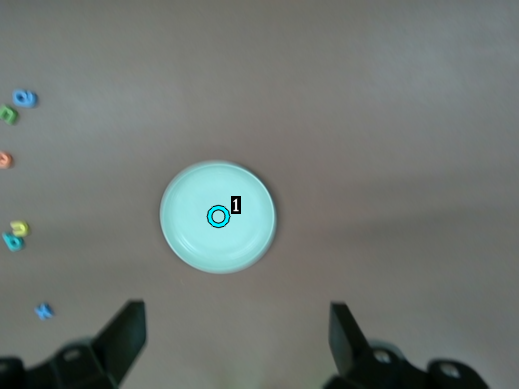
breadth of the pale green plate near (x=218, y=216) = 201 millimeters.
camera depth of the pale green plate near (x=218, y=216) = 566 millimeters.
